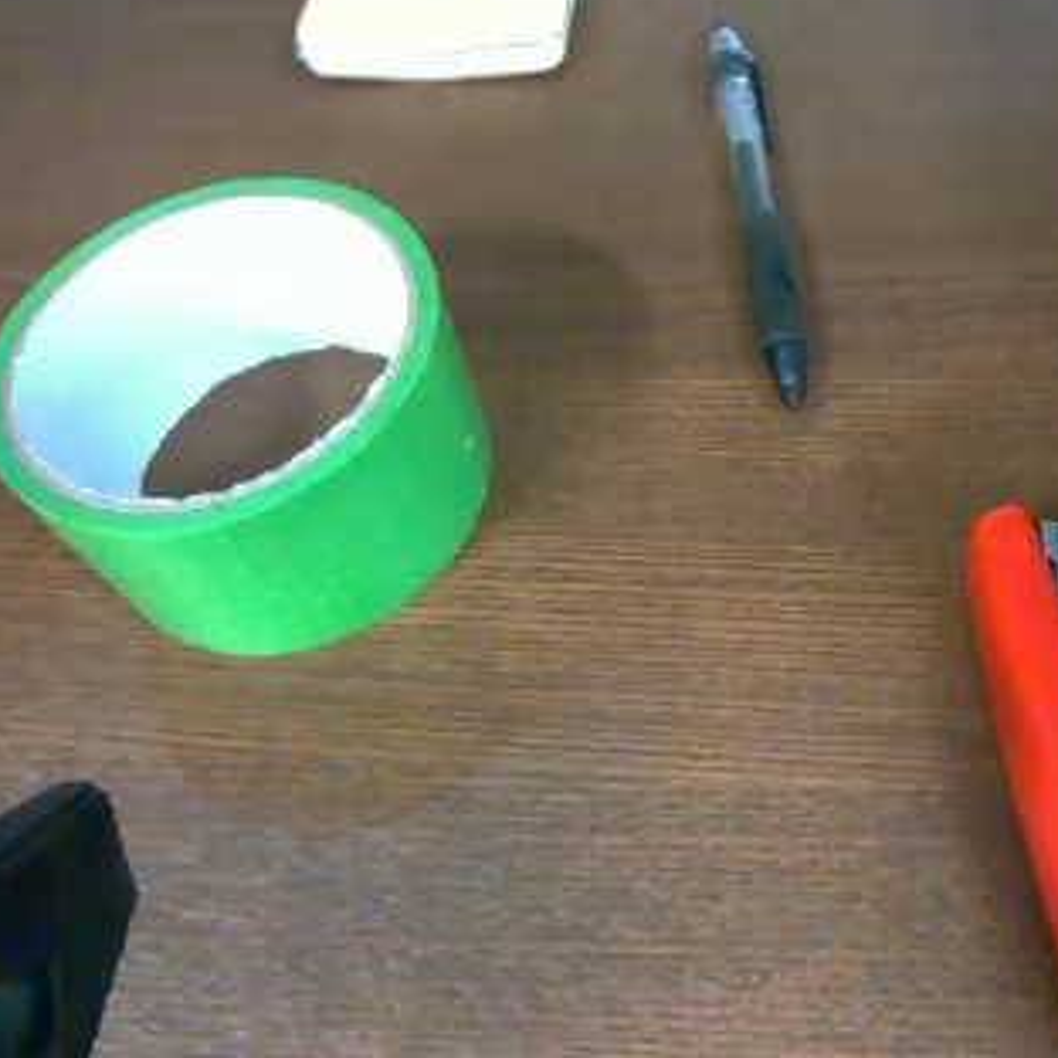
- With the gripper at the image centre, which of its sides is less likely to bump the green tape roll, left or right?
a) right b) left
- a
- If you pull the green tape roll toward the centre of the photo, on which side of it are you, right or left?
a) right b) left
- a
